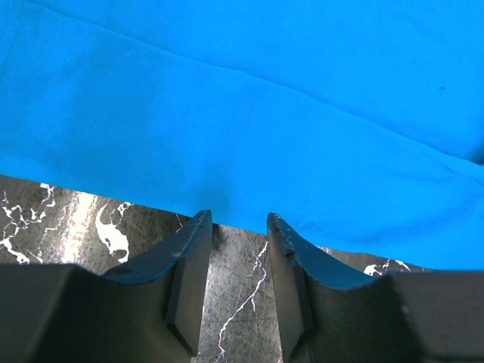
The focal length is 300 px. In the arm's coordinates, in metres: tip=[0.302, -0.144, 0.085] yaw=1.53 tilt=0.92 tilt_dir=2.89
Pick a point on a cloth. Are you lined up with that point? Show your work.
Cloth: at (330, 115)
Where the gripper would land if it went straight down: (214, 212)
Error right in the picture: about 0.095 m
Error up in the picture: about 0.080 m
Picture right, in the arm's axes = (cos(yaw), sin(yaw)) = (cos(1.53), sin(1.53)) = (0.041, 0.999)
Picture up, in the arm's axes = (-sin(yaw), cos(yaw)) = (-0.999, 0.041)
Move = error right * picture right + error up * picture up = 0.095 * (0.041, 0.999) + 0.080 * (-0.999, 0.041) = (-0.076, 0.098) m
Target = tip + move = (0.302, -0.144) + (-0.076, 0.098) = (0.226, -0.046) m
Length of the move = sqrt((-0.076)^2 + 0.098^2) = 0.124 m
Lined up (within 0.02 m)? 0.124 >= 0.02, so no
